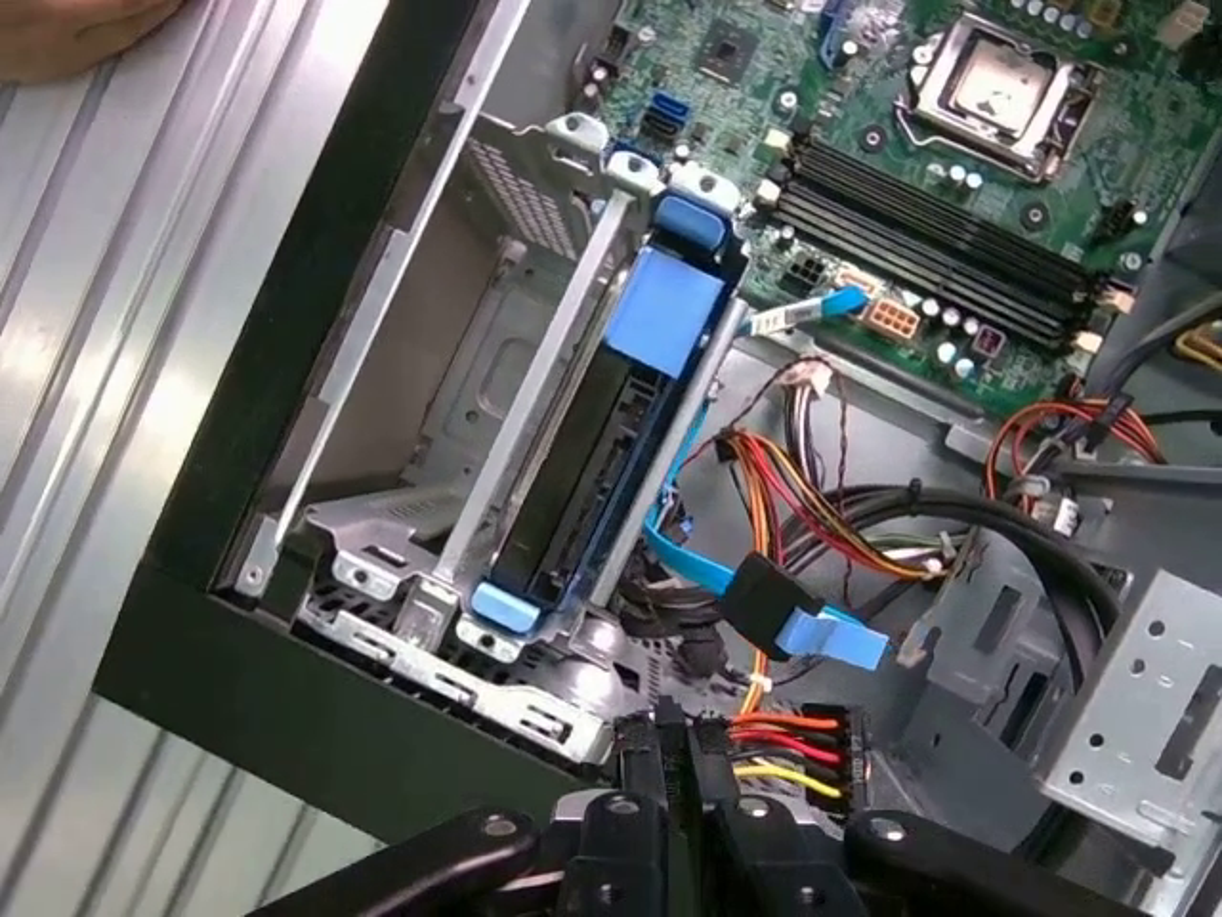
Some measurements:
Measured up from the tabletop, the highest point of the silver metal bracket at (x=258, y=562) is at 16.7 cm.
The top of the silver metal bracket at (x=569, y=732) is 16.7 cm above the tabletop.
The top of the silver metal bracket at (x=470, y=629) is 15.7 cm above the tabletop.
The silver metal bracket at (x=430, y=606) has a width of 1.3 cm.
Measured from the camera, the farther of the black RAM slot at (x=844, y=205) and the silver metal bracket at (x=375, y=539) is the black RAM slot.
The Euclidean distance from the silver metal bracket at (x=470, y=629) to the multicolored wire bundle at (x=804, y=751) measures 8.6 cm.
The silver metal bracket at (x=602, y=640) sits 25.9 cm from the camera.
